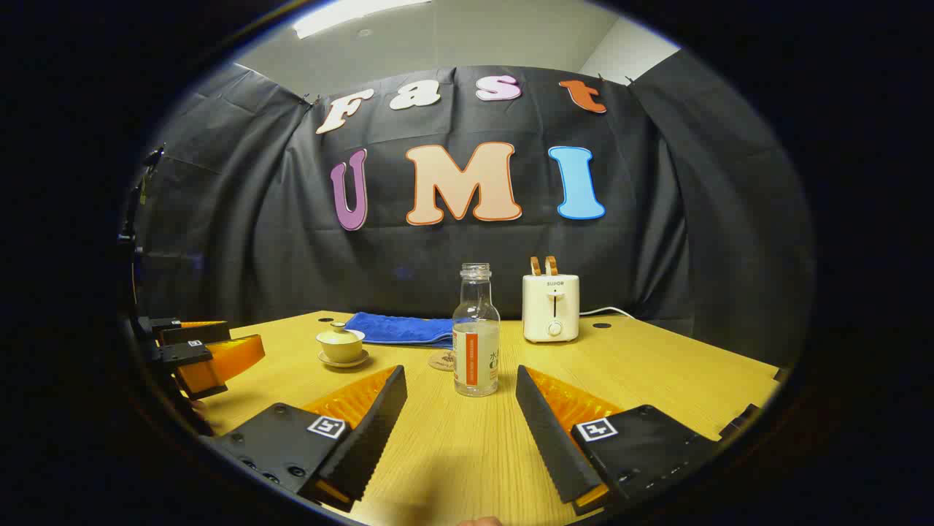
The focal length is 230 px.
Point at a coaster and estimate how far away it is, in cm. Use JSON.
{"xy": [441, 360], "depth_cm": 41.2}
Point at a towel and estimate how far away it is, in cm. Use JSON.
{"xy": [398, 328], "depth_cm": 54.4}
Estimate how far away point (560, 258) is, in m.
0.699
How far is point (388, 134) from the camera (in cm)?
75.7
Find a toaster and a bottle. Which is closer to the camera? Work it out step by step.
Toaster: pixel (551, 306), depth ≈ 48.2 cm
Bottle: pixel (476, 332), depth ≈ 27.2 cm
Compare the depths: 27.2 < 48.2
Closer: bottle
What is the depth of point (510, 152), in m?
0.701
